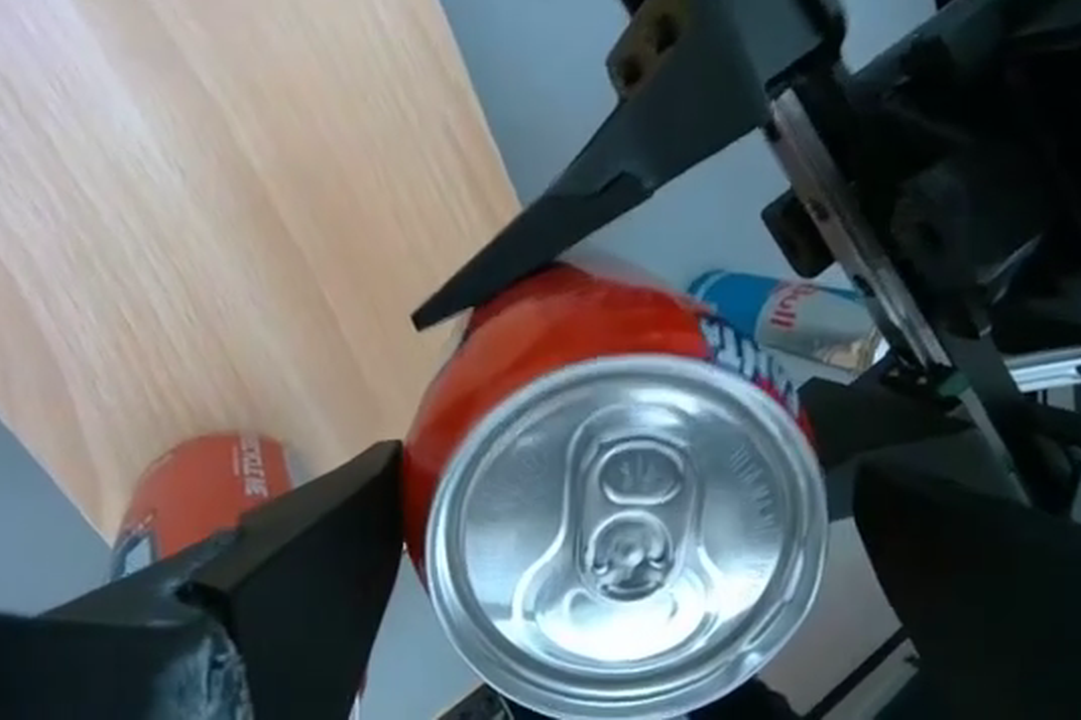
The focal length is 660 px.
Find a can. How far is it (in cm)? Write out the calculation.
Pixel: (616, 521)
Edges: (404, 492), (823, 492)
Apparent size = 823 − 404 = 419 px
True size ≈ 5.8 cm
Distance = focal length × true size ÷ apparent size = 660 × 5.8 ÷ 419 = 9.1 cm
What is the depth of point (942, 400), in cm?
13.7
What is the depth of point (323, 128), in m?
0.235
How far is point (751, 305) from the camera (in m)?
0.332
